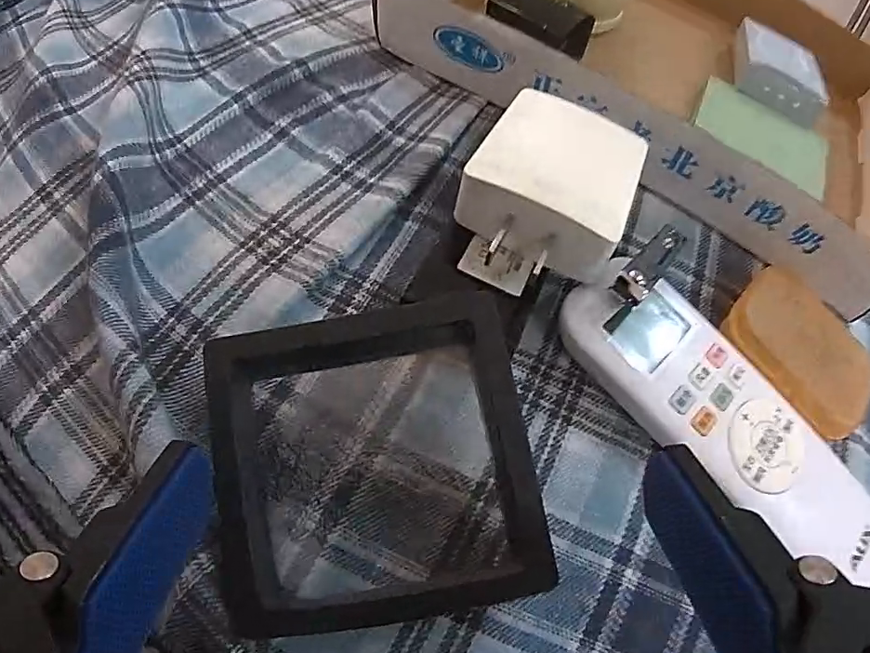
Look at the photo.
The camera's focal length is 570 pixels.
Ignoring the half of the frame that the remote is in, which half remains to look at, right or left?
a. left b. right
a. left
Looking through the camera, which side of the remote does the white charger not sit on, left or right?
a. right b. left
a. right
